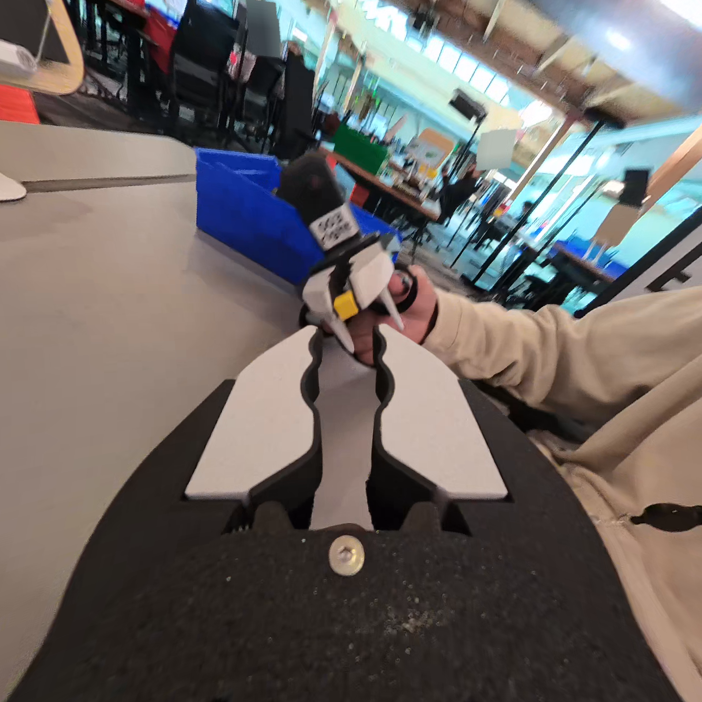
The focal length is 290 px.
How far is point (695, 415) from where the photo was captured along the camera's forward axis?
298mm

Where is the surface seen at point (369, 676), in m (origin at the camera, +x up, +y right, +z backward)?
(-0.042, 0.002, -0.038)

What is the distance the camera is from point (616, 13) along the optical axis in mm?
2695

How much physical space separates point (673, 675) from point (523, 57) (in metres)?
7.32

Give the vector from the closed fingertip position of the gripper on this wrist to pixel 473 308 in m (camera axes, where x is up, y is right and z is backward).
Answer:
(0.046, 0.159, -0.237)

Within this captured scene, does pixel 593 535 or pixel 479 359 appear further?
pixel 479 359

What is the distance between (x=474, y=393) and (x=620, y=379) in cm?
42.7

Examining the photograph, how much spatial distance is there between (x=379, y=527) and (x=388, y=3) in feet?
25.02

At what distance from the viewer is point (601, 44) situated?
2.83 m

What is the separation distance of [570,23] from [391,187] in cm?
315.9

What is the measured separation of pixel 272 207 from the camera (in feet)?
1.24

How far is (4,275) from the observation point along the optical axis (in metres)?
0.24

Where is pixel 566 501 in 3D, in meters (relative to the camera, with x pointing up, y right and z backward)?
(-0.031, 0.045, -0.061)

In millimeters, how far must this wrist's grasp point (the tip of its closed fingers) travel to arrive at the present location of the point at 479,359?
316

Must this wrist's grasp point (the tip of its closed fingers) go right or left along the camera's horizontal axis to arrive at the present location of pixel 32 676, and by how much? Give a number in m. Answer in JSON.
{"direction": "left", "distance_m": 0.042}

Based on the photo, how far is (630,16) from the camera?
2.69 metres

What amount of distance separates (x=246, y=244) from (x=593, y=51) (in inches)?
176.03

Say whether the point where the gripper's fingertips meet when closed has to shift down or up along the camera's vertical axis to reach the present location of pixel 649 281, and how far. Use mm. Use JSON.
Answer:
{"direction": "up", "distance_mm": 132}

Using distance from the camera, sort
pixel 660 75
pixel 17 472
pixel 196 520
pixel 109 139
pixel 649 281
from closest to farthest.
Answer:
pixel 196 520 < pixel 17 472 < pixel 109 139 < pixel 649 281 < pixel 660 75

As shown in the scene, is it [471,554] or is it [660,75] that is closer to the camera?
[471,554]

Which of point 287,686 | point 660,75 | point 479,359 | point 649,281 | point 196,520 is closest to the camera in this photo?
point 287,686

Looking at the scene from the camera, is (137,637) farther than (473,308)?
No

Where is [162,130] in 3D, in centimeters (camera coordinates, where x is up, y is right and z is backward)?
(200.5, -171.5, -268.0)

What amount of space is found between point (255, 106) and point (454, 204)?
241.5 cm

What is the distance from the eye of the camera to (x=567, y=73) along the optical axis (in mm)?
4789

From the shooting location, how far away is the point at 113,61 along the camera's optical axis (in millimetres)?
3737

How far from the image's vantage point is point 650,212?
3935 millimetres
